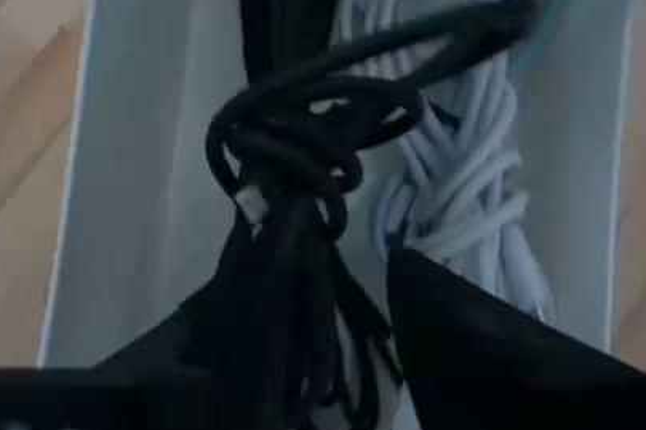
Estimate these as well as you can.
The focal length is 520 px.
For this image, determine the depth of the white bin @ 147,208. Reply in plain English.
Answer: Somewhere near 173 mm.
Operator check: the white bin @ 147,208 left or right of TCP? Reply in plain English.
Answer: It's left for the white bin @ 147,208.
